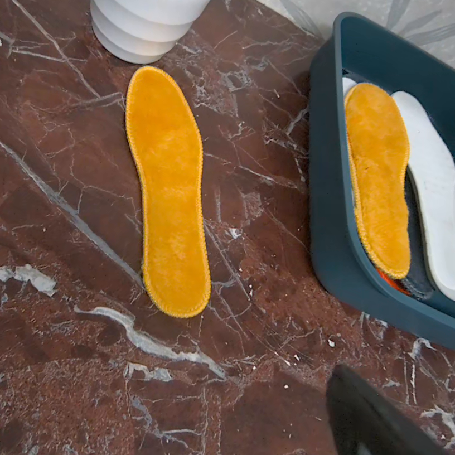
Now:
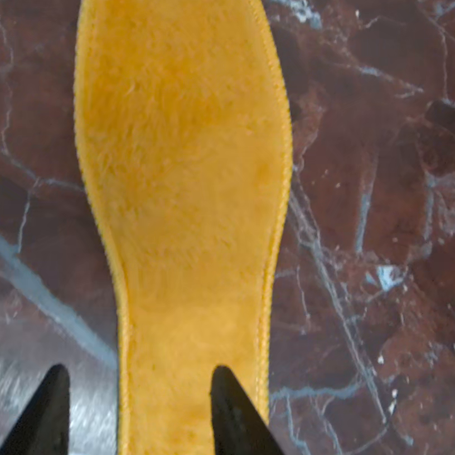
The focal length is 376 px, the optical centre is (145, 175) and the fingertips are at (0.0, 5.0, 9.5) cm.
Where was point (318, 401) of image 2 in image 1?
[216, 287]
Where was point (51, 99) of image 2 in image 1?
[89, 156]
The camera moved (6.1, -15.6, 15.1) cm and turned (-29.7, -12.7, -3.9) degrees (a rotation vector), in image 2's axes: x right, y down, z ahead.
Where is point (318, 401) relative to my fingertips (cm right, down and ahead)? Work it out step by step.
Match in image 1: (216, 287)
Lens distortion: small
Corrected for the turn = (216, 287) rotated by (29.7, 12.7, 3.9) degrees = (305, 95)
Parallax in y = 95 − 401 = -306 px
Pixels from centre = 95 − 175 = -80 px
Depth = (focal length × move down − pixels from centre × move ahead) / parallax = (376 × (-15.6) − (-80) × 15.1) / (-306) = (-5865.6 − (-1208)) / (-306) = -4657.6 / (-306) = 15.2 cm
Right of the camera ≈ 7.0 cm
Down from the camera ≈ 8.6 cm
From the fingertips = (right, down, depth) − fingertips = (7.0, 8.6, 15.2) − (0.0, 5.0, 9.5) = (7.0, 3.6, 5.7) cm
If I closed now, would that point be between the fingertips? no
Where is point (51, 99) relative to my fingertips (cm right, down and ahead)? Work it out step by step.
Match in image 1: (89, 156)
Lens distortion: small
Corrected for the turn = (89, 156) rotated by (29.7, 12.7, 3.9) degrees = (182, -67)
Parallax in y = -67 − 99 = -166 px
Pixels from centre = -67 − 175 = -242 px
Depth = (focal length × move down − pixels from centre × move ahead) / parallax = (376 × (-15.6) − (-242) × 15.1) / (-166) = (-5865.6 − (-3654.2)) / (-166) = -2211.4 / (-166) = 13.3 cm
Right of the camera ≈ -3.3 cm
Down from the camera ≈ -2.5 cm
From the fingertips = (right, down, depth) − fingertips = (-3.3, -2.5, 13.3) − (0.0, 5.0, 9.5) = (-3.3, -7.5, 3.8) cm
If I closed now, would that point be between the fingertips? no
